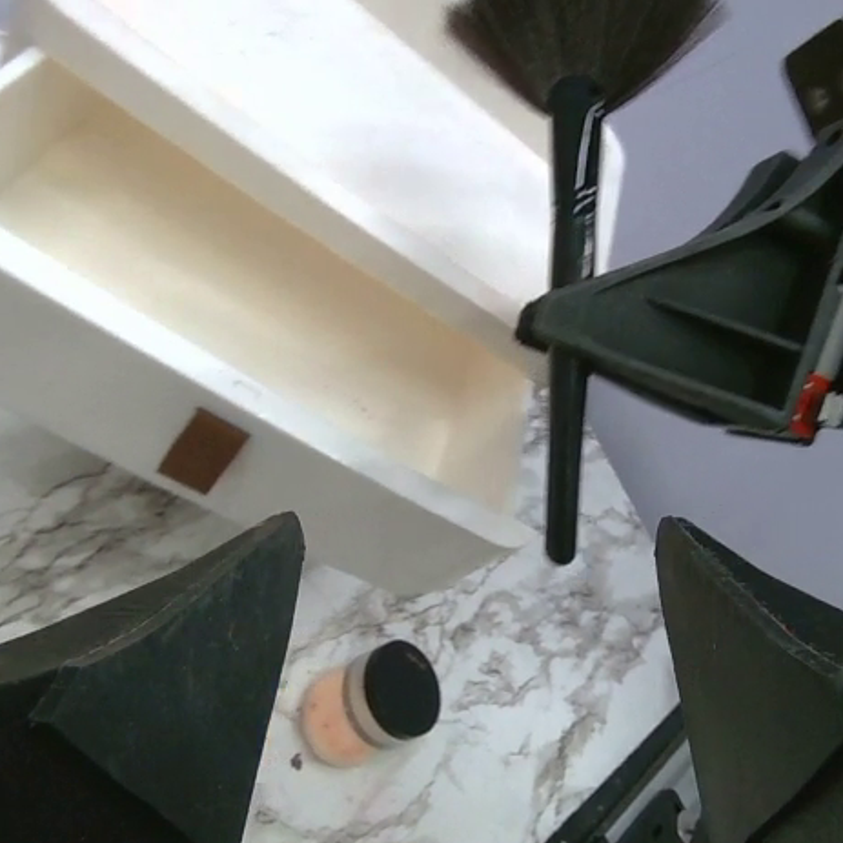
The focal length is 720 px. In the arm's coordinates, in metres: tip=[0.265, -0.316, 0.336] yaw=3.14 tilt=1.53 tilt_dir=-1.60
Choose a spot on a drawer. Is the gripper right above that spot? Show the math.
Drawer: at (235, 377)
Spot straight below the gripper: (79, 786)
Error right in the picture ≈ -0.035 m (measured parallel to the ground, though from here the point appears right of the landing spot)
Error up in the picture ≈ 0.093 m
Picture right, in the arm's axes = (cos(yaw), sin(yaw)) = (cos(3.14), sin(3.14)) = (-1.000, 0.002)
Picture up, in the arm's axes = (-sin(yaw), cos(yaw)) = (-0.002, -1.000)
Move = error right * picture right + error up * picture up = -0.035 * (-1.000, 0.002) + 0.093 * (-0.002, -1.000) = (0.035, -0.093) m
Target = tip + move = (0.265, -0.316) + (0.035, -0.093) = (0.300, -0.409) m
Length of the move = sqrt(0.035^2 + (-0.093)^2) = 0.099 m
Lined up (within 0.02 m)? 0.099 >= 0.02, so no
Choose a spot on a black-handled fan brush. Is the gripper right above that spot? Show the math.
Black-handled fan brush: at (574, 55)
Spot straight below the gripper: (79, 786)
Error right in the picture ≈ -0.001 m
Error up in the picture ≈ 0.141 m
Picture right, in the arm's axes = (cos(yaw), sin(yaw)) = (cos(3.14), sin(3.14)) = (-1.000, 0.002)
Picture up, in the arm's axes = (-sin(yaw), cos(yaw)) = (-0.002, -1.000)
Move = error right * picture right + error up * picture up = -0.001 * (-1.000, 0.002) + 0.141 * (-0.002, -1.000) = (0.001, -0.141) m
Target = tip + move = (0.265, -0.316) + (0.001, -0.141) = (0.266, -0.457) m
Length of the move = sqrt(0.001^2 + (-0.141)^2) = 0.141 m
Lined up (within 0.02 m)? 0.141 >= 0.02, so no
